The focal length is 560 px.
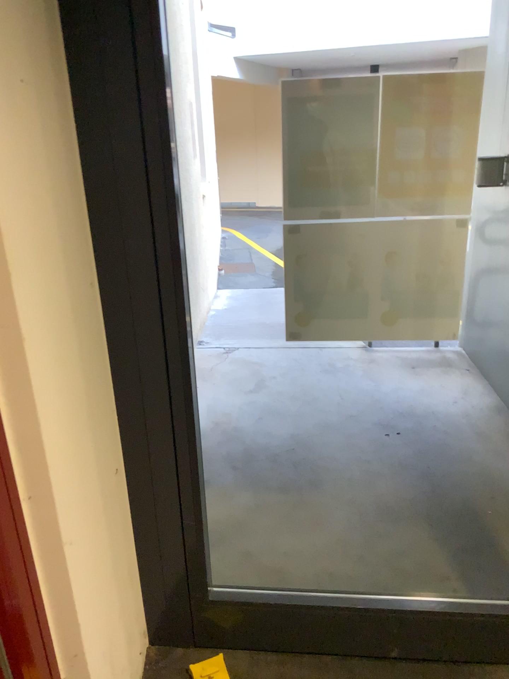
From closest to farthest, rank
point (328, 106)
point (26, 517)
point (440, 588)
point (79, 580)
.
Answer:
point (26, 517) → point (79, 580) → point (328, 106) → point (440, 588)

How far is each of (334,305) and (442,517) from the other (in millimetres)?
1320

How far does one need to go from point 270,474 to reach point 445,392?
4.19 ft

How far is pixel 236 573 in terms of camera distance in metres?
2.03

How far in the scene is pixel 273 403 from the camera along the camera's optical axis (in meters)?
3.24

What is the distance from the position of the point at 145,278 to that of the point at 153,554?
2.72 ft

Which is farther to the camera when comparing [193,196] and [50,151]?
[193,196]

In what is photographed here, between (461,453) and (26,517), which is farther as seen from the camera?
(461,453)

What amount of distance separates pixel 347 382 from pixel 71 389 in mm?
2479

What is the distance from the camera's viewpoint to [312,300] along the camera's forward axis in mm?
1394

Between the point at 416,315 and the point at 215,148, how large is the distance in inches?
98.7

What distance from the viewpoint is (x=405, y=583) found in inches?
78.4

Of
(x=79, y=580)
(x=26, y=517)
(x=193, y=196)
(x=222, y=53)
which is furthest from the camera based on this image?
(x=193, y=196)

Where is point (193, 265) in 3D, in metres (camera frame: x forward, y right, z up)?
(3.49, -0.37, 0.41)

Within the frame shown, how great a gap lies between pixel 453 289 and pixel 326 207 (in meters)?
0.36

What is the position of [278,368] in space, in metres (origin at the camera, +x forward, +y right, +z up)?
(3.65, 0.16, -0.24)

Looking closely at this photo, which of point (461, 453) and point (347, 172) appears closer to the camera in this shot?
point (347, 172)

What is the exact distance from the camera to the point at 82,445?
1.20 m

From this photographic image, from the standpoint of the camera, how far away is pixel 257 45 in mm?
3129

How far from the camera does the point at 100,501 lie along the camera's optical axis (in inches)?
51.9

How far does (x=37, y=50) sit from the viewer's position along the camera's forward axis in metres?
1.02

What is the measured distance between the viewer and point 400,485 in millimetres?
2484

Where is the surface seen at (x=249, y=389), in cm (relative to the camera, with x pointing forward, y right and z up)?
(339, -3, -35)
